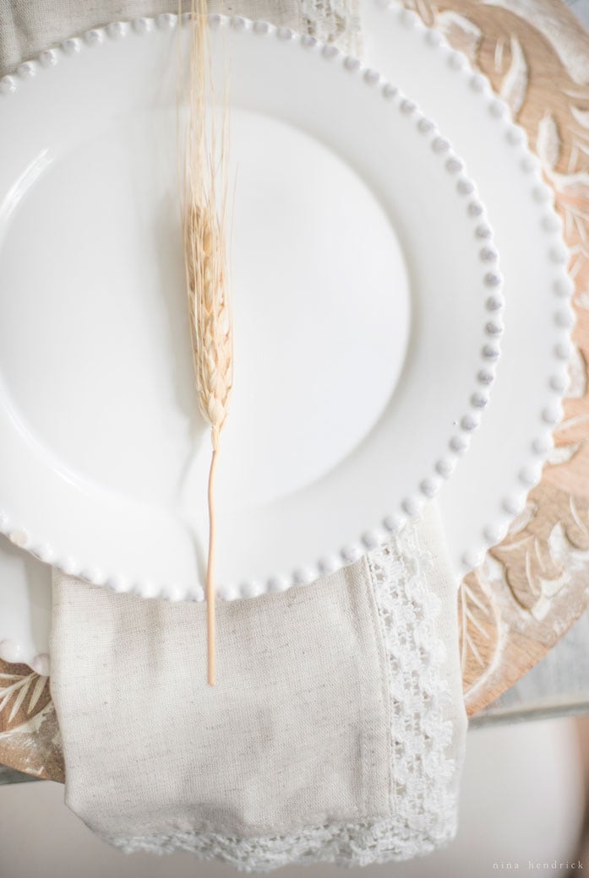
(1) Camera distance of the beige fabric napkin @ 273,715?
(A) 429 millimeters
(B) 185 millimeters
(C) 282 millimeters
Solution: (A)
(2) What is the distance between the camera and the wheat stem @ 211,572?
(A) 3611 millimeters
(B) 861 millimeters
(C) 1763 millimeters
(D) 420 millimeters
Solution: (D)
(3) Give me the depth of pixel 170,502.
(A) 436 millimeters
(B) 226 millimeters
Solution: (A)
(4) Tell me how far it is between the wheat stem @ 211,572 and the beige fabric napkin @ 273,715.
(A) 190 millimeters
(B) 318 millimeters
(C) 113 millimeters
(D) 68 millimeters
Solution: (D)
